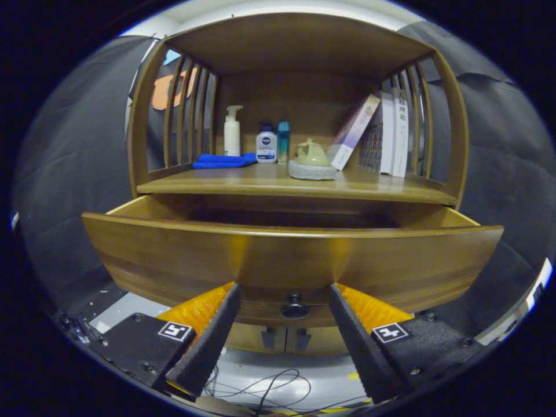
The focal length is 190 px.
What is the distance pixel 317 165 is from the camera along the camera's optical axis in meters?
0.27

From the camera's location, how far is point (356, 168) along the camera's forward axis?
0.48m

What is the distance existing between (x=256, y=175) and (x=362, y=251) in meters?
0.24

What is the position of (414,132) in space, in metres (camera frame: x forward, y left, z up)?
(0.312, -0.302, 0.201)

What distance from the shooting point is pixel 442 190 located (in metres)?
0.24

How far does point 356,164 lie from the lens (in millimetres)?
530

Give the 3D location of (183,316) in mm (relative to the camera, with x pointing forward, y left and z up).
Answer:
(84, 57, -72)

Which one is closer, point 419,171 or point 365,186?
point 365,186

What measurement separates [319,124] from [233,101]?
0.28 meters

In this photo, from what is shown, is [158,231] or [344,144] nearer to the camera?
[158,231]

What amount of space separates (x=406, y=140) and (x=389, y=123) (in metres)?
0.06

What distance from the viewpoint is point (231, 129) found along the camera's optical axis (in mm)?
462

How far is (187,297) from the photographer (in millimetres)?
166

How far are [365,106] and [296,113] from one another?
21.9 centimetres

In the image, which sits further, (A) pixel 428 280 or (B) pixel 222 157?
(B) pixel 222 157

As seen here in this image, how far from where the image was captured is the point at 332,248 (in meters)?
0.12

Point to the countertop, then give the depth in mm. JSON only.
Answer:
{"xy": [283, 185], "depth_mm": 238}

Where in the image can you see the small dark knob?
[294, 306]

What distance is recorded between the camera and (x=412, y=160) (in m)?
0.34
